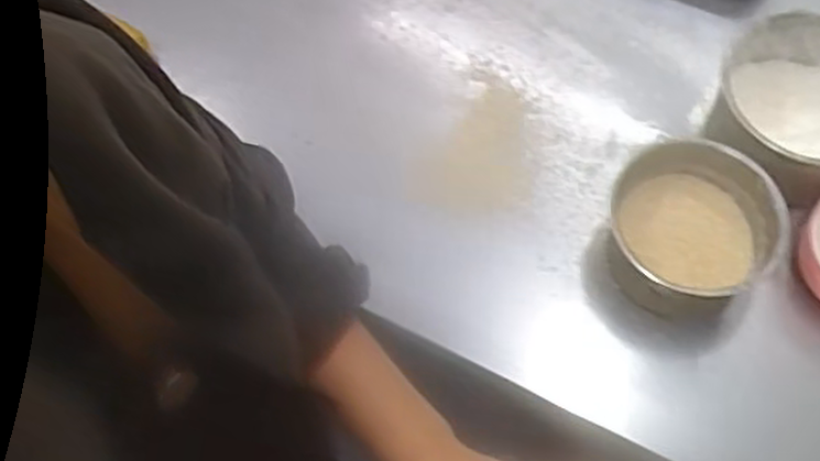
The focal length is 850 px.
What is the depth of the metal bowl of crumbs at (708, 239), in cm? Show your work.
Opposite edges: (607, 229), (790, 229)
Actual size ≈ 14.4 cm
Size in the image = 790 - 607 = 183 px
Distance = focal length * actual size / size in the image = 850 * 14.4 / 183 = 66.9 cm
